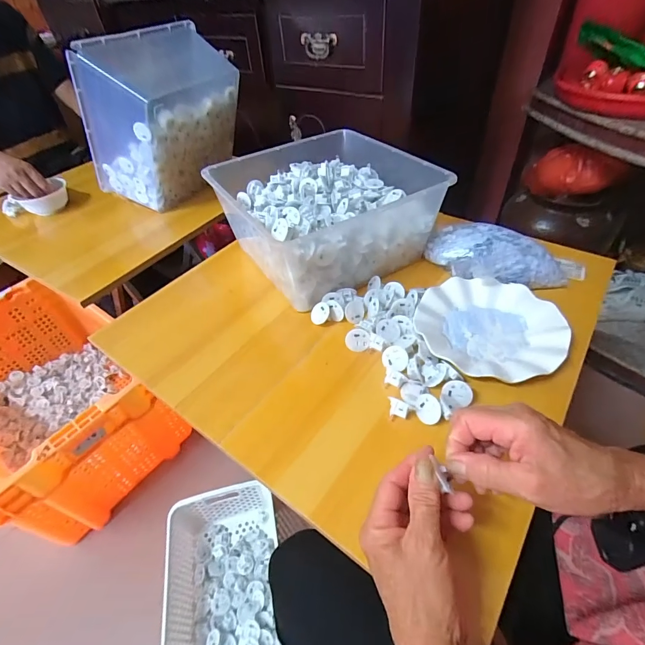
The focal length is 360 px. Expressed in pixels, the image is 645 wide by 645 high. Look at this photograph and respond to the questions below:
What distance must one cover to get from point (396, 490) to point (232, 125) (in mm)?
864

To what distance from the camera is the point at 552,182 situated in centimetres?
102.6

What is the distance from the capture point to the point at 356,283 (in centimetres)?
56.9

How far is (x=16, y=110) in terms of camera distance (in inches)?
44.66

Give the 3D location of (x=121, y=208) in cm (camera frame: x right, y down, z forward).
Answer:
(-48.0, -27.3, 87.3)

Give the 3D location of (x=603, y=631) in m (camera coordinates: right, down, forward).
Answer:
(0.227, 0.250, 0.295)

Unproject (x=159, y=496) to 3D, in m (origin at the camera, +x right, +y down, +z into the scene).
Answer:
(-0.429, 0.459, 0.961)

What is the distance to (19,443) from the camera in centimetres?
94.1

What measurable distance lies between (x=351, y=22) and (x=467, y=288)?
58.7cm

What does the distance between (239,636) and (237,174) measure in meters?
0.82

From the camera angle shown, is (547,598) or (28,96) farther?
(28,96)

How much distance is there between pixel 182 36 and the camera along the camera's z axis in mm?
747

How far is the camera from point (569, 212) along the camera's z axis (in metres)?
1.02

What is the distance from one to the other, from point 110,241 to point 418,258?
2.243 ft

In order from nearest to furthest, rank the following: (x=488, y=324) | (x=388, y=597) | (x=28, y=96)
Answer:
(x=388, y=597) → (x=488, y=324) → (x=28, y=96)

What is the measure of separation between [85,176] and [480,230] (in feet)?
3.46

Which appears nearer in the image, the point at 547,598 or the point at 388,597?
the point at 388,597

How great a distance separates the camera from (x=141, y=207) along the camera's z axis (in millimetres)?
854

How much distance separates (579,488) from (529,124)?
1.15 m

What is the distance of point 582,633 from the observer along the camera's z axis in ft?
1.02

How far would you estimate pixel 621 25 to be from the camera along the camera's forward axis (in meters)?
0.91

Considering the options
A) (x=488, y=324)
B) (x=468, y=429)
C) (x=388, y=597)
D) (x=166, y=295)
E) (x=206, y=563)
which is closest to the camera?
(x=388, y=597)

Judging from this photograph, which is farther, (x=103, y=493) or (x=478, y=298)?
(x=103, y=493)
